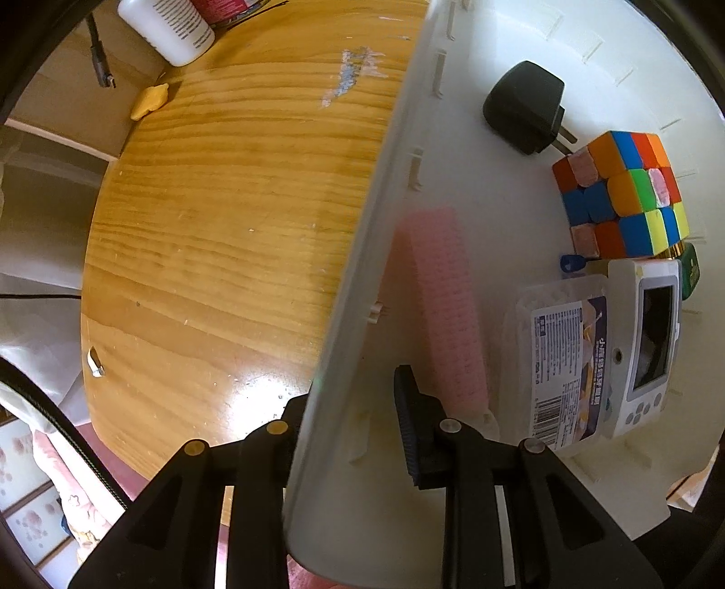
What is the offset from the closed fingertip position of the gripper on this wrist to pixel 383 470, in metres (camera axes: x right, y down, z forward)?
(0.018, 0.107, 0.078)

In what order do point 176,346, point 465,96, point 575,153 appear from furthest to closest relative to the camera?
point 176,346 → point 465,96 → point 575,153

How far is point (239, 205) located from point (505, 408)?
28.3 centimetres

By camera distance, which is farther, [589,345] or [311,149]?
[311,149]

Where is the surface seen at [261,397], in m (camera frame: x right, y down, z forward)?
(-0.093, 0.086, 0.237)

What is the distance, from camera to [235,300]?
0.758ft

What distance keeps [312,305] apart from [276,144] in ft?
0.49

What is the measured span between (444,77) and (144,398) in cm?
47.9

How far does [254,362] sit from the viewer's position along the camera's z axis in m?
0.23

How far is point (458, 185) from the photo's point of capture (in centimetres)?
20.5

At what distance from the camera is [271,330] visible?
23.2 centimetres

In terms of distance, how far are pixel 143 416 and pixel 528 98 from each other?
1.722 feet

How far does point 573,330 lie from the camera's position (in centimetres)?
16.1

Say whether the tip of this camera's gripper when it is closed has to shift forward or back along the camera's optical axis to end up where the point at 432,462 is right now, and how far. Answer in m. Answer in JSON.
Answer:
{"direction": "back", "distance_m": 0.061}

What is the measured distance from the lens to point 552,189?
0.20 m

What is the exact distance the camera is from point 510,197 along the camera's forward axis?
0.20m

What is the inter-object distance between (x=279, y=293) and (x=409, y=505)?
0.23 metres

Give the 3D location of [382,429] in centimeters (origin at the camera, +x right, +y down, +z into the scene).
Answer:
(1.7, 10.1, 21.0)

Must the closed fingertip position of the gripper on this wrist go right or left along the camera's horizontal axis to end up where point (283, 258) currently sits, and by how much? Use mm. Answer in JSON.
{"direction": "left", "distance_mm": 65}

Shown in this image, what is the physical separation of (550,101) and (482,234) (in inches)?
5.76

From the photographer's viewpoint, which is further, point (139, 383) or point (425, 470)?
point (139, 383)

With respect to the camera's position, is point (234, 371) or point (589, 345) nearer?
point (589, 345)

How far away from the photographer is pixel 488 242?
206mm

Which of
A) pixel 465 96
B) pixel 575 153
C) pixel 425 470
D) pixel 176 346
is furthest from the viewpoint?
pixel 176 346

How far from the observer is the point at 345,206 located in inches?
8.63

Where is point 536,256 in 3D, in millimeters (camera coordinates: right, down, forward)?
(149, -40, 204)

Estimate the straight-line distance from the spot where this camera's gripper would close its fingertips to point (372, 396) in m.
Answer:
0.09
